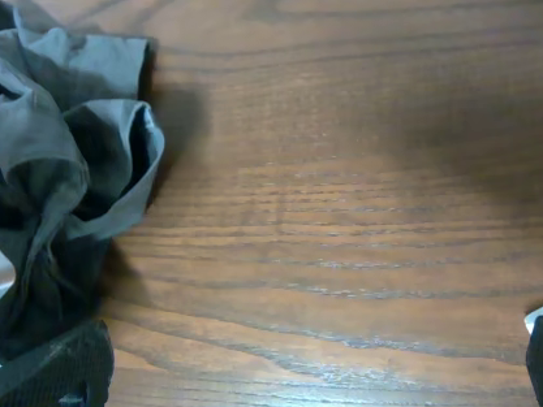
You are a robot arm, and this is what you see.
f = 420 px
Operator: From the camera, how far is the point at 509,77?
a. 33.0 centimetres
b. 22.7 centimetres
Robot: b.
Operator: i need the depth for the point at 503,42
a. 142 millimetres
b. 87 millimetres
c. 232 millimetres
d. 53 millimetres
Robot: c.
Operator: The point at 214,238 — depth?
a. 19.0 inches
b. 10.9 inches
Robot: b.
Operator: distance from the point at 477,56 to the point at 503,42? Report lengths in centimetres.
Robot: 1.7 centimetres.
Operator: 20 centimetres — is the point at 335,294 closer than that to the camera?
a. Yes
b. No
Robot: b.
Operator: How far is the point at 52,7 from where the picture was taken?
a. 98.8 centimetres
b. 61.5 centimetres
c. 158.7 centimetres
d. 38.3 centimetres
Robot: d.
